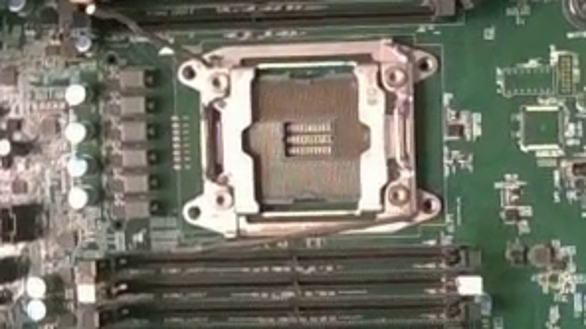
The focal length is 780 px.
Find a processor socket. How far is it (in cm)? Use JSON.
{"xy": [309, 123], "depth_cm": 31.1}
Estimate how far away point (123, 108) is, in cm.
31.1
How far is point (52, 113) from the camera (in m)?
0.32
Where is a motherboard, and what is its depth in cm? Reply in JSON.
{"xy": [295, 193], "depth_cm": 31.2}
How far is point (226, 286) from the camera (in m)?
0.32
